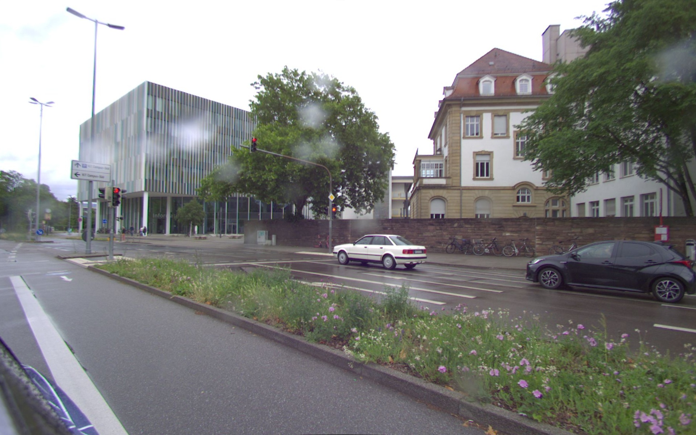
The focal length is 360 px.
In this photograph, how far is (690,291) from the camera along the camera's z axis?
8.34 meters

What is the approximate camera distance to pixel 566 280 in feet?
33.4

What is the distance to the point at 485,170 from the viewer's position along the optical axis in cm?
4320

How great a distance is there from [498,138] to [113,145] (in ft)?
253

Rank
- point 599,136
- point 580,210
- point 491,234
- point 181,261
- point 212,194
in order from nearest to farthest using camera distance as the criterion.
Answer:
1. point 181,261
2. point 599,136
3. point 491,234
4. point 212,194
5. point 580,210

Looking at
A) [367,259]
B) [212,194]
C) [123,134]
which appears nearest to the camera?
[367,259]

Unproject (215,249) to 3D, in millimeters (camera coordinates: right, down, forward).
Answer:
(-11472, 2917, 32635)

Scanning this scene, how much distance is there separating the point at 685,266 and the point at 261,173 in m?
29.4

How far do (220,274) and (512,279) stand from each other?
32.6ft

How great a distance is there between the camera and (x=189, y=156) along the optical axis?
239 ft

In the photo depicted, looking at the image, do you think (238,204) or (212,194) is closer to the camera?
(212,194)

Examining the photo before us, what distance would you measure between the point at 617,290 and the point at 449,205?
97.1 ft

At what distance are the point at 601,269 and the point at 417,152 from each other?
36.7m

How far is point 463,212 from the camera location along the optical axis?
125 feet

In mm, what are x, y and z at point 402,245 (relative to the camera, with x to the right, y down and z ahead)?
(2396, 1120, 14380)

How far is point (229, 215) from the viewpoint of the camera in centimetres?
7664

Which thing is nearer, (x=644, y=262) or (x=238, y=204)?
(x=644, y=262)

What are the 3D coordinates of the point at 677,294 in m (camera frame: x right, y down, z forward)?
(7.82, 1.78, 8.45)

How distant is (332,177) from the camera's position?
86.4 feet

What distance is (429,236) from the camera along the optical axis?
24.5 m

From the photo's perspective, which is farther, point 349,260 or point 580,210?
point 580,210

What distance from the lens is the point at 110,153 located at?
259 ft

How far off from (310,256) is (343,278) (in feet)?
29.8
